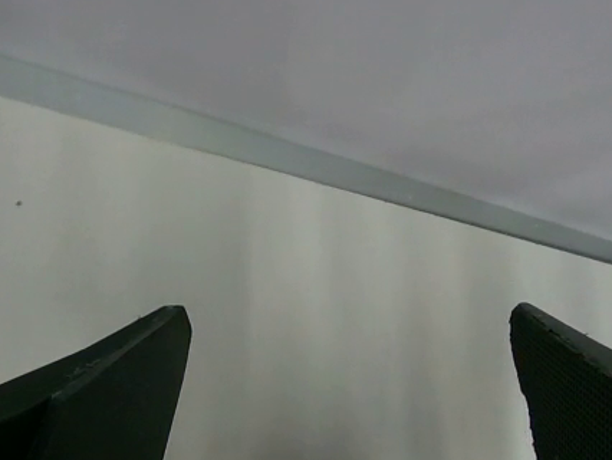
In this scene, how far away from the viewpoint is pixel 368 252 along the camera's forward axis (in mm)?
338

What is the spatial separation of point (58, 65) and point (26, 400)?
0.19 meters

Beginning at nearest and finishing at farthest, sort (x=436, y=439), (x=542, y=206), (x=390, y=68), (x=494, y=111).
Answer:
(x=390, y=68), (x=494, y=111), (x=436, y=439), (x=542, y=206)

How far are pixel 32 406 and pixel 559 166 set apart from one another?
1.154 feet

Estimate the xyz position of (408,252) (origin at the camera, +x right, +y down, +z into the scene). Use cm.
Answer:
(6.7, 1.4, 36.0)

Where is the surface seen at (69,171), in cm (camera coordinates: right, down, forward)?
(-9.9, -2.4, 24.3)

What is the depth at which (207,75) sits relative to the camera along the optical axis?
0.25 meters

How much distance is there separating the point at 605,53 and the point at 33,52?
0.24 meters

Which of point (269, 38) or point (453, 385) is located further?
point (453, 385)

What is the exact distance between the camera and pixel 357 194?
343 mm

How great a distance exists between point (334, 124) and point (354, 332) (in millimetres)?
116

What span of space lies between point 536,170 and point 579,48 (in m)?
0.14

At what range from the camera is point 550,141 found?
0.32 meters

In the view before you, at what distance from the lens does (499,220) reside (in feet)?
1.45

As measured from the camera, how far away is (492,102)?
27.7cm

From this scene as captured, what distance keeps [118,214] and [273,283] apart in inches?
3.32

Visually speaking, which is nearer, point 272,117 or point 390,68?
point 390,68

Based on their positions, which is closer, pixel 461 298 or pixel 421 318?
pixel 421 318

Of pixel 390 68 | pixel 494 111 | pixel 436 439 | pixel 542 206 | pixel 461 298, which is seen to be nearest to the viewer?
pixel 390 68

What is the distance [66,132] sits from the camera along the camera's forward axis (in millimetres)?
246

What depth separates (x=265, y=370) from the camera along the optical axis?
0.903 ft

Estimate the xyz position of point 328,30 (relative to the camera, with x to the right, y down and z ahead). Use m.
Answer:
(0.009, -0.077, 0.218)

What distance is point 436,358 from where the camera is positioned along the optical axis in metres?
0.35
